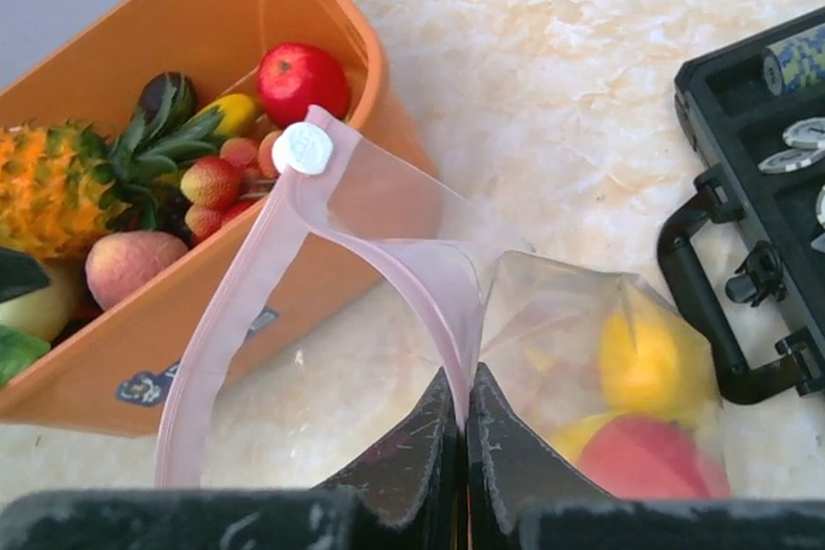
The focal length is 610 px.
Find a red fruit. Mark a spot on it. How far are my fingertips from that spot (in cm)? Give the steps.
Where the fingertips would meet: at (464, 374), depth ≈ 14.9 cm
Red fruit: at (299, 74), depth ≈ 49.9 cm
Forward = object depth - fingertip depth = 49.9 - 14.9 = 35.0 cm
Right of the fingertips ≈ -14.5 cm
Down from the fingertips ≈ -19.8 cm
Total distance = sqrt(forward^2 + right^2 + down^2) = sqrt(35.0^2 + (-14.5)^2 + (-19.8)^2) = 42.7 cm
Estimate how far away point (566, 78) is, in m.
0.527
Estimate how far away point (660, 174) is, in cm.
46.3
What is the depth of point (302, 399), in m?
0.483
